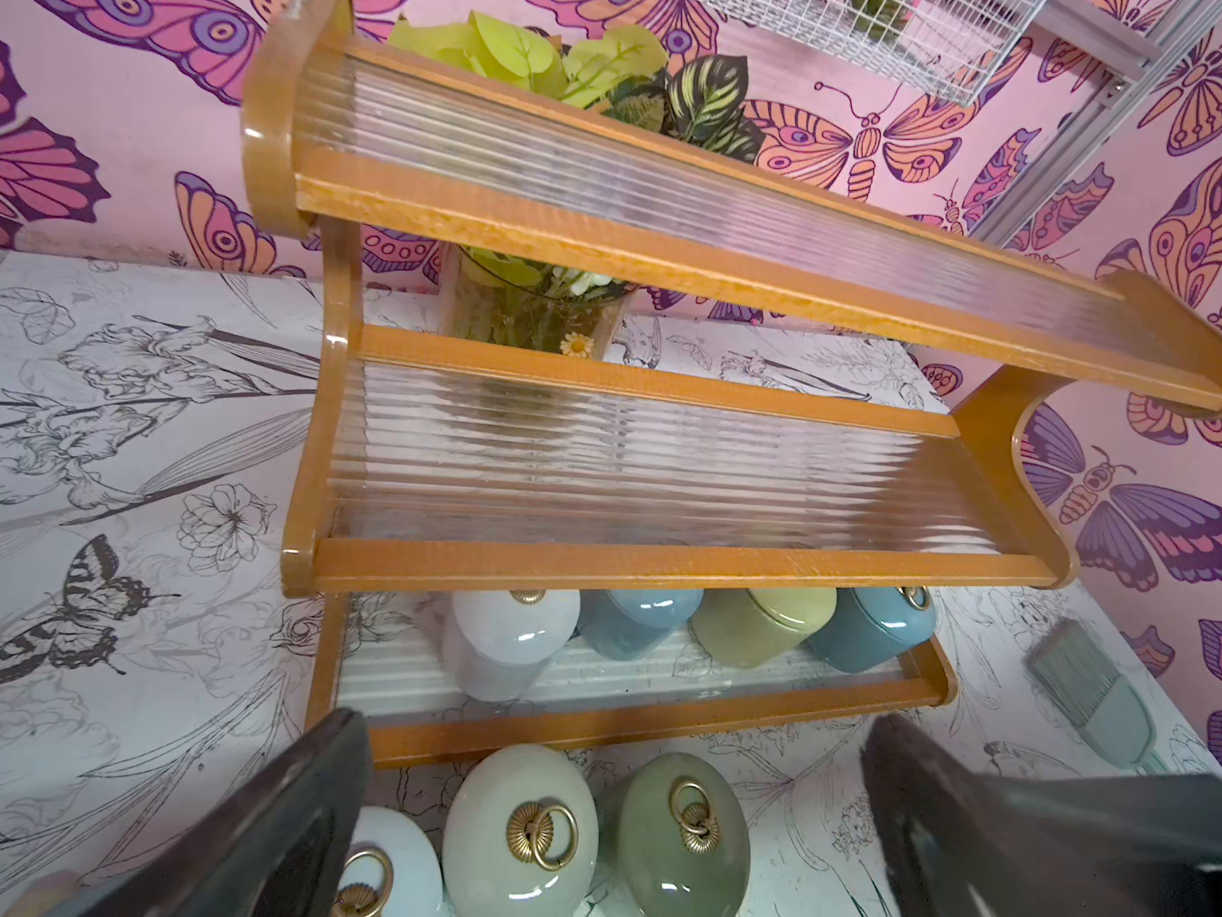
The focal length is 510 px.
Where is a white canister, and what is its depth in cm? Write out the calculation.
Position in the image: (518, 845)
Edge pixels: (444, 830), (597, 830)
Apparent span = 597 − 444 = 153 px
True span ≈ 7.2 cm
Distance from the camera = focal length × true span / apparent span = 510 × 7.2 / 153 = 24.0 cm
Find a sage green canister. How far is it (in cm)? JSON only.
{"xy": [671, 819], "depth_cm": 25.9}
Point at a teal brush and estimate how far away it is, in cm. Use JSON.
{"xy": [1074, 670], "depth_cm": 52.6}
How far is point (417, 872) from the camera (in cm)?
22.1
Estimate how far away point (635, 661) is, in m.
0.391
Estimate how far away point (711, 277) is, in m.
0.170
